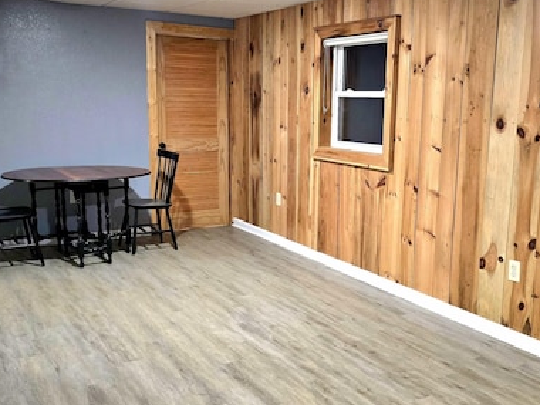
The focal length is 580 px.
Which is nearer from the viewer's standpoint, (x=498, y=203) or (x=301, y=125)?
(x=498, y=203)

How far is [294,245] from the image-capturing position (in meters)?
5.63

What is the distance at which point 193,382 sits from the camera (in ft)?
9.82

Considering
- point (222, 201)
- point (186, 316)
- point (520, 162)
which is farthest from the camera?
point (222, 201)

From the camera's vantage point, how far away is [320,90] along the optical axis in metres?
5.03

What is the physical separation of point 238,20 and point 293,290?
10.7 feet

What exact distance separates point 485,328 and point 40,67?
4.49 metres

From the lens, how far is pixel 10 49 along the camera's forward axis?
5382 millimetres

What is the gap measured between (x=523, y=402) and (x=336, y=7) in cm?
337

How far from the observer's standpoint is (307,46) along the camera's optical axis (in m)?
5.17

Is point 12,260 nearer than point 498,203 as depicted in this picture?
No

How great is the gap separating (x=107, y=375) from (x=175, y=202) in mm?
3500

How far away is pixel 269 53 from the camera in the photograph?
578 centimetres

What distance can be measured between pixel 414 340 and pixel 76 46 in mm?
4185

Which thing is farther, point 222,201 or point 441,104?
point 222,201

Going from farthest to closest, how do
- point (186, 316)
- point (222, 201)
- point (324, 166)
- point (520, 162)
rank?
point (222, 201) → point (324, 166) → point (186, 316) → point (520, 162)

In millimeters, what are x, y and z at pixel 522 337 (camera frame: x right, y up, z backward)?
(1525, -816, -3374)

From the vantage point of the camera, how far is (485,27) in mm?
3466

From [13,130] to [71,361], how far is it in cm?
299

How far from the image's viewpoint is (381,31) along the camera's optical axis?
14.3 ft

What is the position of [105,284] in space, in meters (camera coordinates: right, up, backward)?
(-1.27, -0.64, -4.59)

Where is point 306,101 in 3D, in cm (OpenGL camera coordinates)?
(34, 92, -526)

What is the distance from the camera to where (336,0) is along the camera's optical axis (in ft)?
15.6
